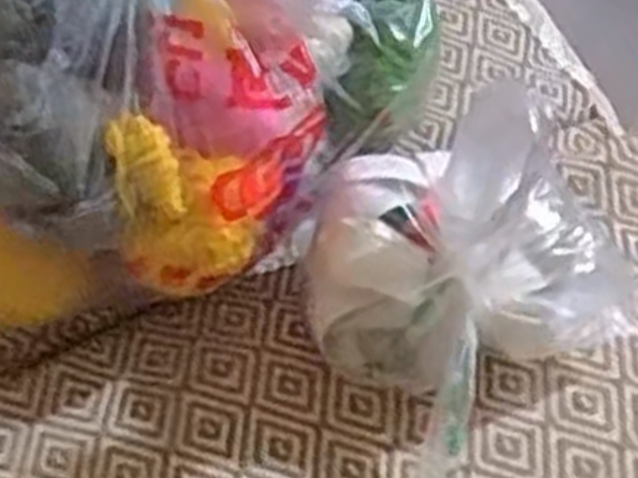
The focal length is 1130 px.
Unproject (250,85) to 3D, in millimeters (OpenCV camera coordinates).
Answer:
(-30, -66, 485)

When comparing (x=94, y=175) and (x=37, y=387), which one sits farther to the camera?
(x=37, y=387)

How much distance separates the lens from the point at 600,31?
1.683 meters

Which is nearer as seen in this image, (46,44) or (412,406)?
(46,44)

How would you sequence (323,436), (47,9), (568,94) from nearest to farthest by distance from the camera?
(47,9)
(323,436)
(568,94)

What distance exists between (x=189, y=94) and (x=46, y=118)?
0.229 feet

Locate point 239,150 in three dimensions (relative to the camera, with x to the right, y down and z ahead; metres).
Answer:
(-0.037, -0.041, 0.521)

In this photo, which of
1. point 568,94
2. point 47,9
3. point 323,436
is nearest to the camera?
point 47,9

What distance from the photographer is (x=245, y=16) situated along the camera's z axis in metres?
0.503

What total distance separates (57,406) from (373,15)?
25.3 cm

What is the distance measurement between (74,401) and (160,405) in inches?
1.73

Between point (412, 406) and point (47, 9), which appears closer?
point (47, 9)

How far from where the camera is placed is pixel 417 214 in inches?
20.50

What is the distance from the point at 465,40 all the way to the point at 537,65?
4.7 centimetres

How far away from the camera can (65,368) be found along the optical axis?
56.7 centimetres

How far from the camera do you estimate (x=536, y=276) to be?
0.512m

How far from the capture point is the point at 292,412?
55.1 cm

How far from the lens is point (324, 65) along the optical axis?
0.585m

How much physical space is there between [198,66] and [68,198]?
0.274 feet

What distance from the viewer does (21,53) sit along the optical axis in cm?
48.4

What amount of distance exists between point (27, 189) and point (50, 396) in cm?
12.4

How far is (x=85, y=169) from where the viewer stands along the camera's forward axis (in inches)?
18.87

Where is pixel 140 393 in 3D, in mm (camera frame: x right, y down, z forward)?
(-88, 76, 555)
